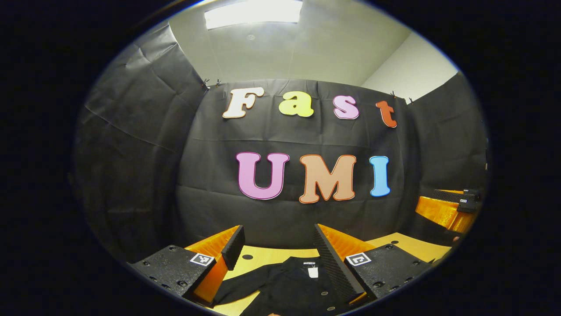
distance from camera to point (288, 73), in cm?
198.5 centimeters
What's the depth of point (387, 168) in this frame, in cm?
69.8 centimeters
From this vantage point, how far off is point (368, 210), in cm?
66.3 centimeters
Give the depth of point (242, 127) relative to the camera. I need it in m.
0.880 meters
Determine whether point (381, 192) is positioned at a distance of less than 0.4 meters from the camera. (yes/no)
no
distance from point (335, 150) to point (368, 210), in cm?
47.2 centimeters
